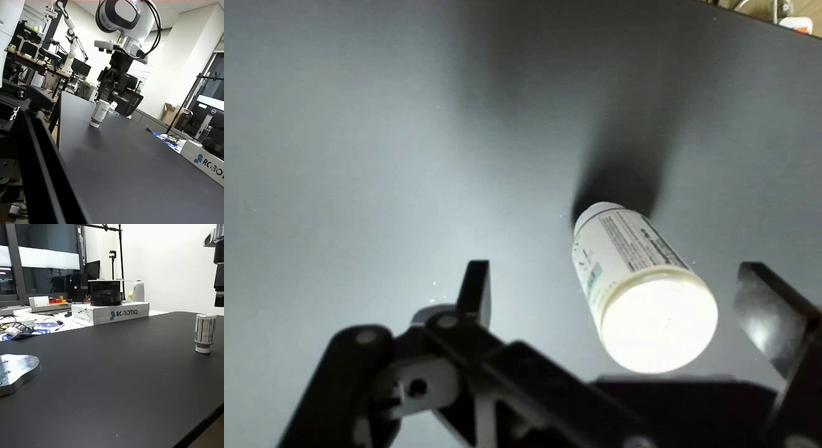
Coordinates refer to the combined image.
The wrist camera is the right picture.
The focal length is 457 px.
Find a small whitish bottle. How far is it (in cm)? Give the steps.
Location: (627, 248)
Edge pixels: (595, 324), (675, 252)
Span in pixels = √((675 - 595)² + (324 - 252)²) = 108 px
Actual span ≈ 5.0 cm
Distance from the camera = focal length · actual span / span in pixels = 457 · 5.0 / 108 = 21.2 cm
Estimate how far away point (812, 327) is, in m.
0.119
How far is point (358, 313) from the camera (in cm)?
30.6
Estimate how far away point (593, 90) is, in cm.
26.4
